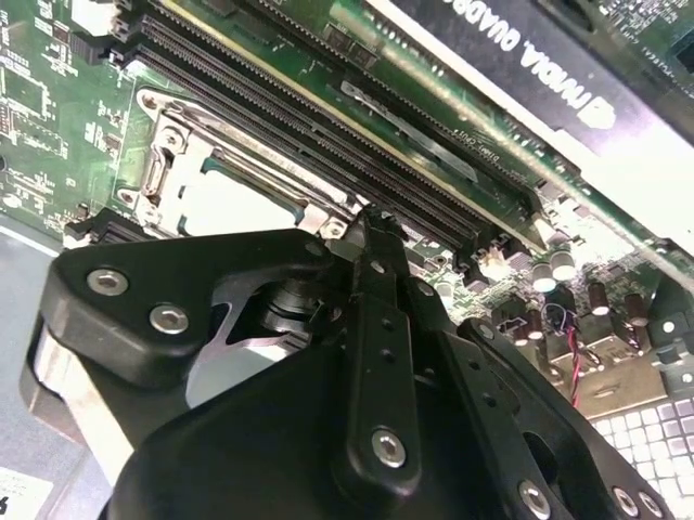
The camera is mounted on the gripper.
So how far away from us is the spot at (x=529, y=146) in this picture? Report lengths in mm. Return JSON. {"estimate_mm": 61}
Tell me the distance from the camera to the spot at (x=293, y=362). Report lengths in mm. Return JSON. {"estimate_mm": 79}
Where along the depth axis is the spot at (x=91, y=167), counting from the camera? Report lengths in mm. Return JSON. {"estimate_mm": 182}
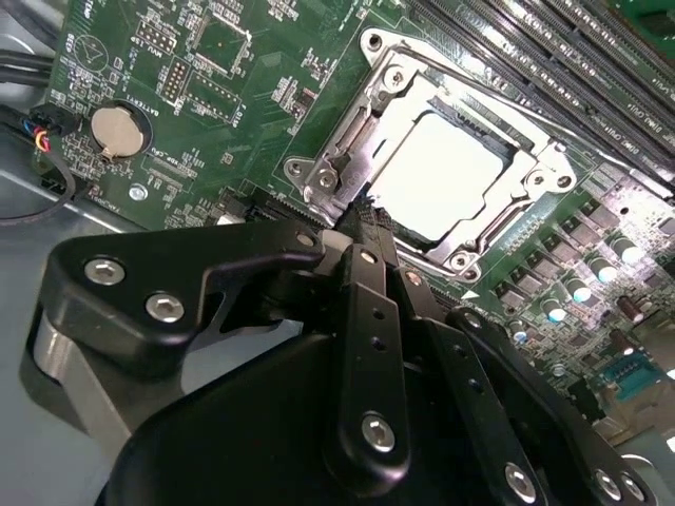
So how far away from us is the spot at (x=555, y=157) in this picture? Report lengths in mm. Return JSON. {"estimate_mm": 162}
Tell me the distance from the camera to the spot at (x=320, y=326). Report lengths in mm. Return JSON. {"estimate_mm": 106}
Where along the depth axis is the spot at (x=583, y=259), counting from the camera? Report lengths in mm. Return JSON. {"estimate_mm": 188}
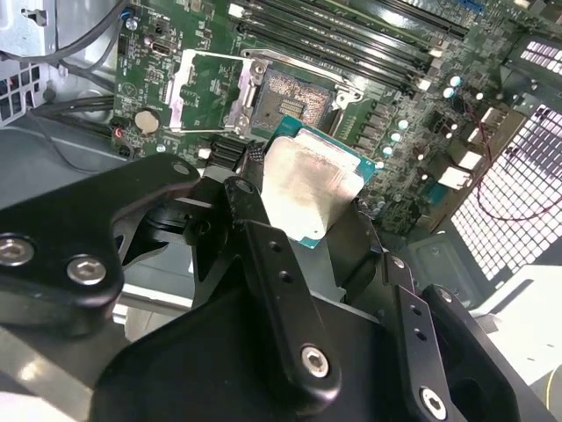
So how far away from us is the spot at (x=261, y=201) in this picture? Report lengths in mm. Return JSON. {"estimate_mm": 110}
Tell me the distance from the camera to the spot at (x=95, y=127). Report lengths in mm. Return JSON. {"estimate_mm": 319}
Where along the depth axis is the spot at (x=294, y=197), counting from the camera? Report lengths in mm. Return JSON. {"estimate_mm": 144}
